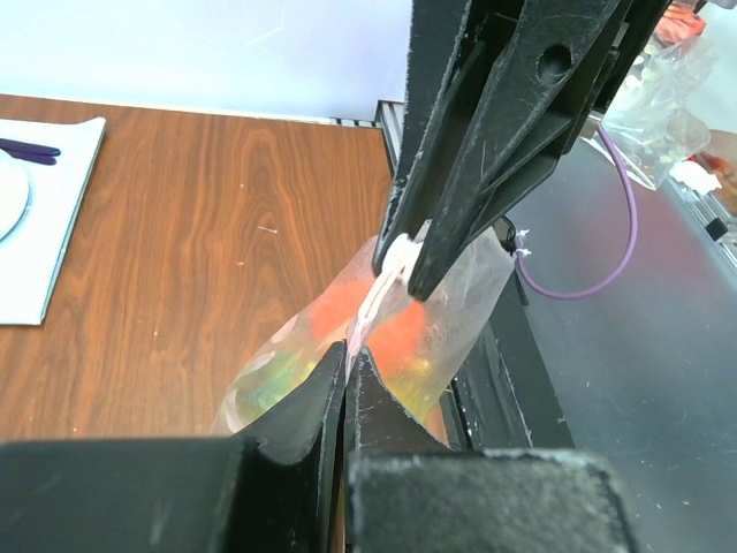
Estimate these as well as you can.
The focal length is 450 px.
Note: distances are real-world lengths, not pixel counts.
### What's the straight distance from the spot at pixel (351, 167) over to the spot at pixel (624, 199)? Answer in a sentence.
It comes to 45.4 cm.

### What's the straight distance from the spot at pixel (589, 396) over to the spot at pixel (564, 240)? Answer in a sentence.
It comes to 24.1 cm.

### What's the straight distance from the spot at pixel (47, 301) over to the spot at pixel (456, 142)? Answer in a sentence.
It comes to 46.2 cm.

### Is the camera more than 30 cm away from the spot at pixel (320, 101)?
Yes

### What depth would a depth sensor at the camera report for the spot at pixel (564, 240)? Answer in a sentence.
I'd say 64.5 cm.

